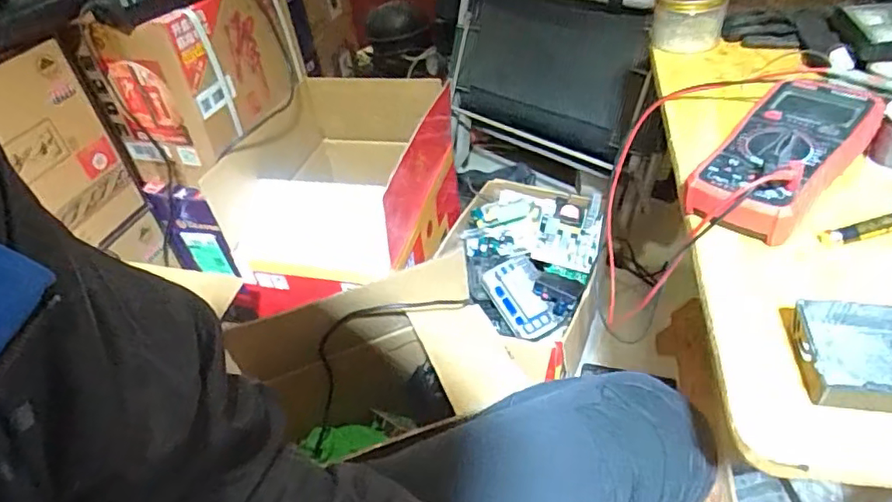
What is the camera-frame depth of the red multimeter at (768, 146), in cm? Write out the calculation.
Opposite edges: (843, 85), (721, 225)
Real span parallel to the image plane ≈ 15.9 cm
Span in the image = √((843 - 721)² + (225 - 85)²) = 186 px
Focal length ≈ 580 px
Depth = focal length × real span / span in the image = 580 × 15.9 / 186 = 49.6 cm
